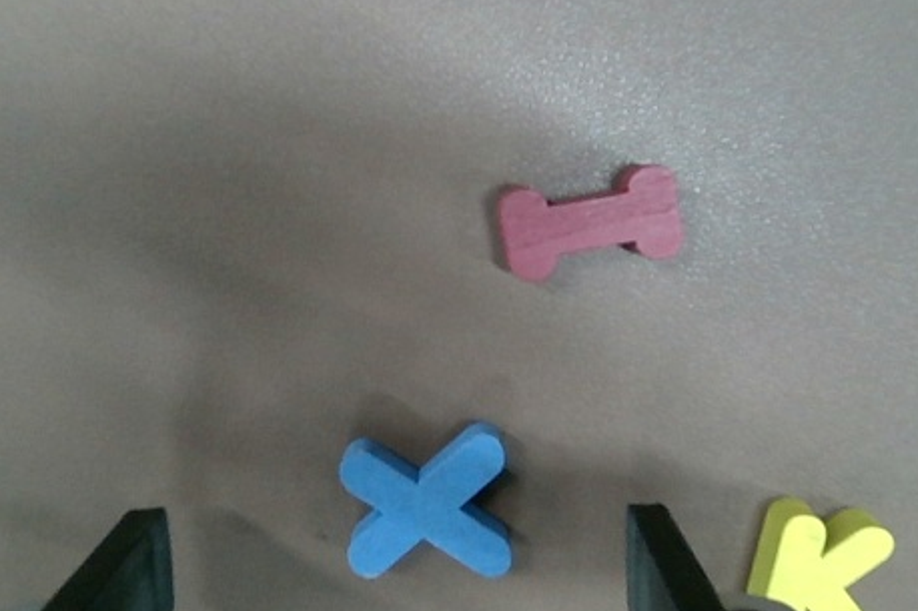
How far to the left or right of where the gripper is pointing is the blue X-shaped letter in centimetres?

0.5 centimetres to the right.

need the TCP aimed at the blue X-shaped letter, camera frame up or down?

Up.

